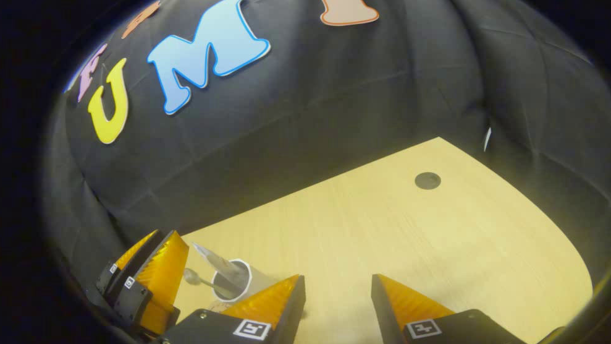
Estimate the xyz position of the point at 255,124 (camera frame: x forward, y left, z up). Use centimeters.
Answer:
(47.2, 12.7, 13.3)

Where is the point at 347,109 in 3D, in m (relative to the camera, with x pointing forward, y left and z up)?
(0.466, -0.099, 0.178)

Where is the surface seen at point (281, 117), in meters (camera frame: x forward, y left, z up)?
(0.466, 0.062, 0.149)

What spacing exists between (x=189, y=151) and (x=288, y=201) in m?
0.331

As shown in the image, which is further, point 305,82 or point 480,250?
point 305,82

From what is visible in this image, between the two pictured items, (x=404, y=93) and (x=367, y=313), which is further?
(x=404, y=93)

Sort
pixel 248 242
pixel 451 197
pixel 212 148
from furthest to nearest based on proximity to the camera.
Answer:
pixel 212 148, pixel 248 242, pixel 451 197

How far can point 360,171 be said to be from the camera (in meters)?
0.463

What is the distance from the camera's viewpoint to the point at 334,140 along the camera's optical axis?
0.499m

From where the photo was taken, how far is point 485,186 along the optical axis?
0.842 feet

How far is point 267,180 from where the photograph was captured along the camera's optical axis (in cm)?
53.7

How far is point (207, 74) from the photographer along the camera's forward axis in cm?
40.6

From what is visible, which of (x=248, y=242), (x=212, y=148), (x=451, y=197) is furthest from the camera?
(x=212, y=148)

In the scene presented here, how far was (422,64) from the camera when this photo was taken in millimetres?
400

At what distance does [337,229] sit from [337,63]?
423 millimetres

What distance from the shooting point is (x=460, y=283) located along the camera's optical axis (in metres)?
0.152

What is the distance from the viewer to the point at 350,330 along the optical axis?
0.526ft

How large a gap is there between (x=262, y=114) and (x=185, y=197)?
0.393m

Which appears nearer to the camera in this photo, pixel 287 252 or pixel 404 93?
pixel 287 252

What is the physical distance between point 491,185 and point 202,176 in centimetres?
71.1

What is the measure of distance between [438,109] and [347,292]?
1.884 ft

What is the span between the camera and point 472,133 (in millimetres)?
474

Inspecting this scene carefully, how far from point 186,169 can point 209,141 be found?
0.438ft
